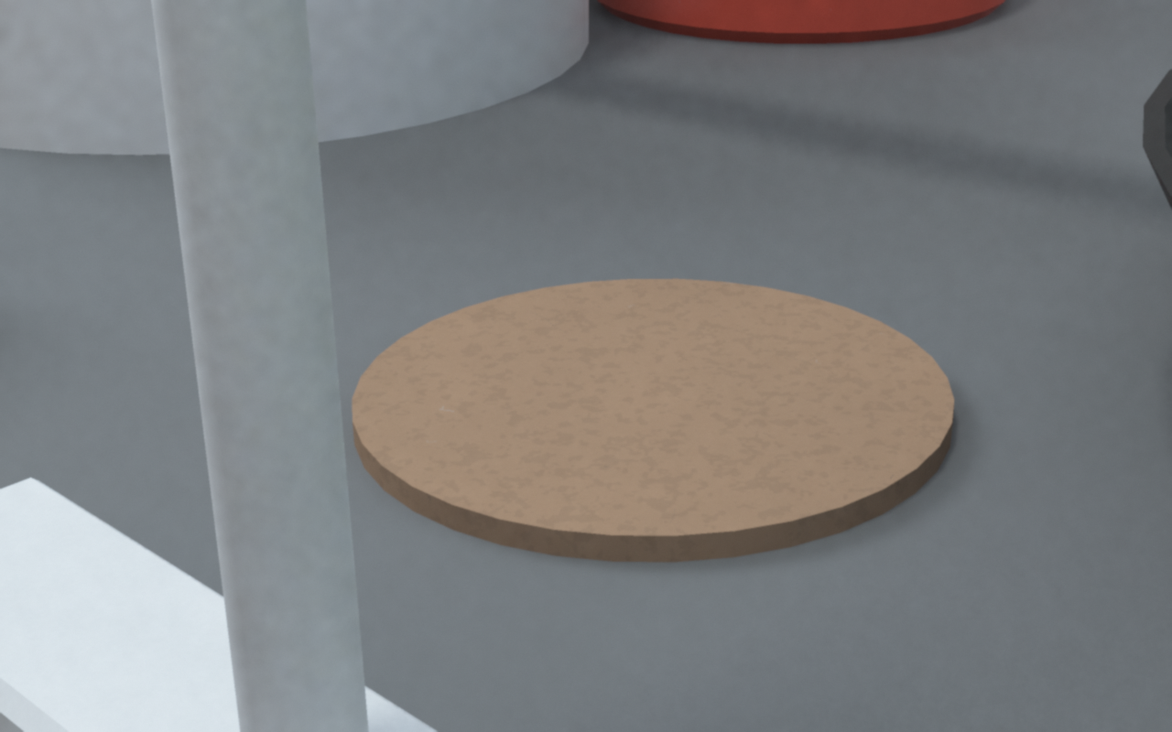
> camera to point (836, 148) distance pls
Give it in mm. Digits only.
400
> Compute the depth of the coaster at (653, 420) in camera coordinates. Give it in mm. Digits only.
268
> Depth of point (433, 279) from the viewer? Give it in mm. Digits only.
334
> camera to point (406, 407) distance pls
Give it in mm. Digits only.
274
